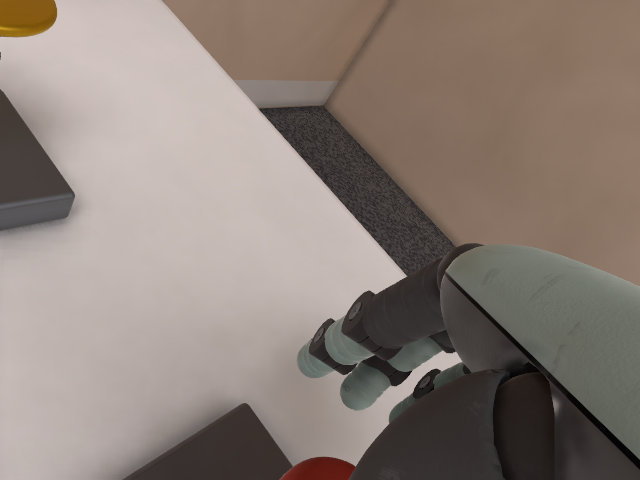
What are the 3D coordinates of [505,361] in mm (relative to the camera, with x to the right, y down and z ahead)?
(29, 19, 84)

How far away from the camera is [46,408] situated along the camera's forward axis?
206 millimetres

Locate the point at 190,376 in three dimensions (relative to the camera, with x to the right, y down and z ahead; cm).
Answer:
(-5.9, 6.2, 24.8)

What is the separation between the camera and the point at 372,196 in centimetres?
196.7

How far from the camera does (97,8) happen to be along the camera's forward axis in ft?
1.38

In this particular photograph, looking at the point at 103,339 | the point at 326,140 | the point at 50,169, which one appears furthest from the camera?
the point at 326,140

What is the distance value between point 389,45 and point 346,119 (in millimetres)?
336

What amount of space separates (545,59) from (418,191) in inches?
24.82

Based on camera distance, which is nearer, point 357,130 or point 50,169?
point 50,169

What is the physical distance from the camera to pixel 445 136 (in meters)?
1.97

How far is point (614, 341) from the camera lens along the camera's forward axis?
6.7 cm

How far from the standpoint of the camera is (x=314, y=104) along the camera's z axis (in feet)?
7.25

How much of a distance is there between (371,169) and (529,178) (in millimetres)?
582

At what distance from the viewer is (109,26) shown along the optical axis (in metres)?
0.41

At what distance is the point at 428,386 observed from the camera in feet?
0.63

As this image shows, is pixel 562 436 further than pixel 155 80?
No

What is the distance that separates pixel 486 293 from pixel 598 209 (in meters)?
1.84

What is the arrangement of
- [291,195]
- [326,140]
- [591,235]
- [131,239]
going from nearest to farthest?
[131,239] → [291,195] → [591,235] → [326,140]

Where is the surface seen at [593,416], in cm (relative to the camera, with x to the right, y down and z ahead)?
(3.1, 2.0, 6.1)

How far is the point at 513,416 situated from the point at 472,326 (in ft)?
0.09

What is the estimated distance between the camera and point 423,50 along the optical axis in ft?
6.41

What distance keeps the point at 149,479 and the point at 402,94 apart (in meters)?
1.98
